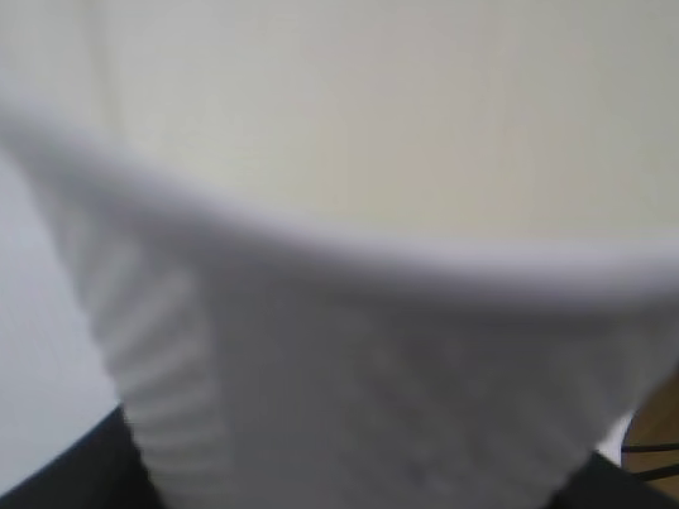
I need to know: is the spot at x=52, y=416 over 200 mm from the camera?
Yes

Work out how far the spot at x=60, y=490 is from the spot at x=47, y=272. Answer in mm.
280 mm

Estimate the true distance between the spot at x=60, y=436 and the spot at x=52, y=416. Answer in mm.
11 mm

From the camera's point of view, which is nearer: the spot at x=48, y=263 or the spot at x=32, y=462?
The spot at x=32, y=462

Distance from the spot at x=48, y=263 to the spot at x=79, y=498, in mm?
288 mm

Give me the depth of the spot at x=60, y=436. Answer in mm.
249 mm

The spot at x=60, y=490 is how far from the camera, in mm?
66 mm

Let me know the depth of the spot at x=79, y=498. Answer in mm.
66 mm

